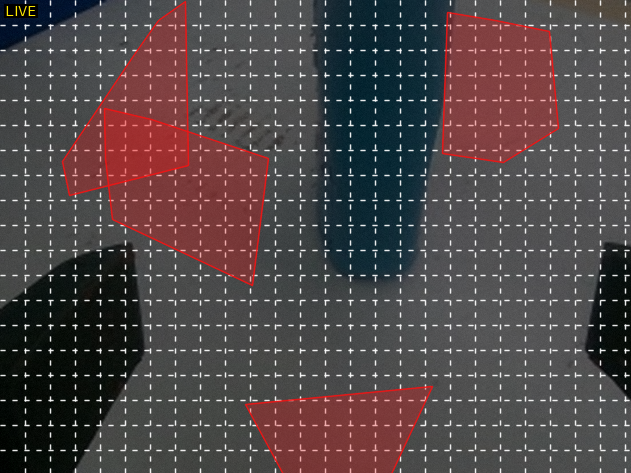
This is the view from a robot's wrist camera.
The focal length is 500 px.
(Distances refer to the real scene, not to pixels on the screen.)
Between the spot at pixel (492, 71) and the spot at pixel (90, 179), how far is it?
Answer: 11.8 inches
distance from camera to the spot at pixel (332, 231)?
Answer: 9.9 inches
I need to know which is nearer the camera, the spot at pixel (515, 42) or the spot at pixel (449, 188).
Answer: The spot at pixel (449, 188)
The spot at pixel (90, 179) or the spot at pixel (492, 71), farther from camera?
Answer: The spot at pixel (492, 71)
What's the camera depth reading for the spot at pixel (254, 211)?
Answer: 11.8 inches
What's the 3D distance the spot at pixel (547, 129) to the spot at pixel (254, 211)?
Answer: 8.0 inches
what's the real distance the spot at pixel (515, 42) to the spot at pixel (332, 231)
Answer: 10.4 inches
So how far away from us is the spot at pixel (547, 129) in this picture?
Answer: 13.1 inches
